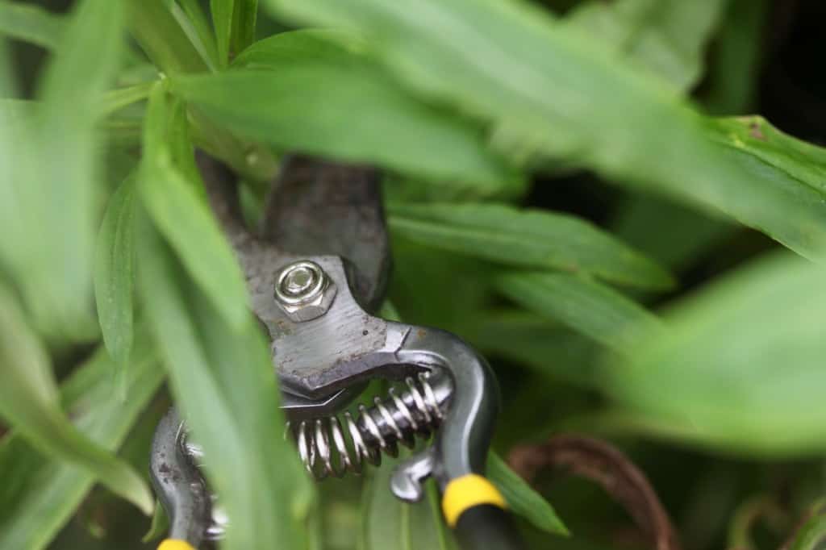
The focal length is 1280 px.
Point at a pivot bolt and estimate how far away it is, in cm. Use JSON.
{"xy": [304, 290], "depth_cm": 31.8}
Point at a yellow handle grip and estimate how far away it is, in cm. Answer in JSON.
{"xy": [469, 496], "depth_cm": 27.8}
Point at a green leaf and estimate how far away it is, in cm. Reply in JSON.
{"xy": [340, 112], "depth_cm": 24.3}
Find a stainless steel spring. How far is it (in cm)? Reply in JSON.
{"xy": [370, 431], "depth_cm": 29.5}
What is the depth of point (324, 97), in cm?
24.6
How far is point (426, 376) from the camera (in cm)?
30.1
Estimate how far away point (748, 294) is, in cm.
21.1
